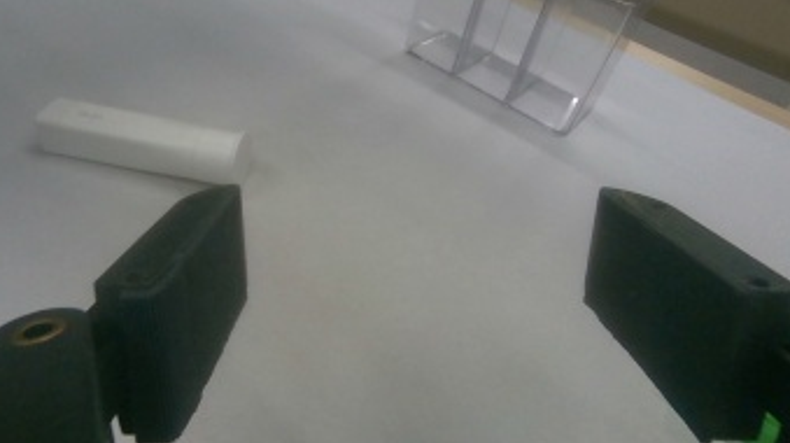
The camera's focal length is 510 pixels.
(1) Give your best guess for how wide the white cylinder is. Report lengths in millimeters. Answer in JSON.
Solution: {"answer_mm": 24}
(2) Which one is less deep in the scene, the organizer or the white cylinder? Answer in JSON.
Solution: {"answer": "white cylinder"}
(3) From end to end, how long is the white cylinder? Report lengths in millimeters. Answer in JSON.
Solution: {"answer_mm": 92}
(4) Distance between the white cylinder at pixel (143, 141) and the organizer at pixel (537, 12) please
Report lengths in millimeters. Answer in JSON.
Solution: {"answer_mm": 220}
